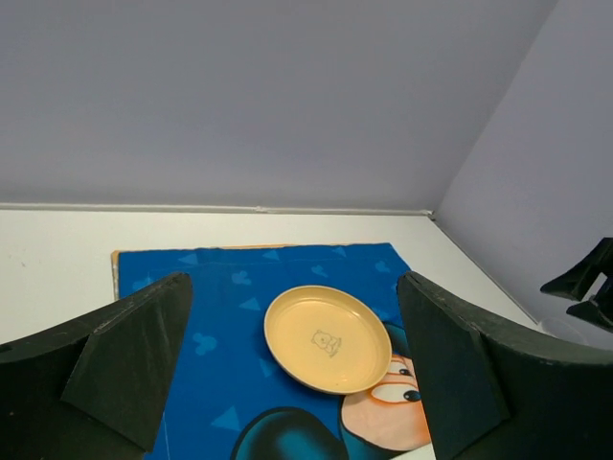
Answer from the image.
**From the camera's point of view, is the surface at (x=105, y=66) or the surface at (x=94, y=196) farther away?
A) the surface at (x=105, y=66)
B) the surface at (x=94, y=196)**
B) the surface at (x=94, y=196)

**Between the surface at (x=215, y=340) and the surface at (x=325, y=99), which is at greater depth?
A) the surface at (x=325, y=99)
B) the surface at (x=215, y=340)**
A) the surface at (x=325, y=99)

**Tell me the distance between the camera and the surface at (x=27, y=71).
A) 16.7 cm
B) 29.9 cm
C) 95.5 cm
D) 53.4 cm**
D) 53.4 cm

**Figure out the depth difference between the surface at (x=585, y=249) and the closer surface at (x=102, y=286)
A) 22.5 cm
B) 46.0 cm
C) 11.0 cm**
A) 22.5 cm

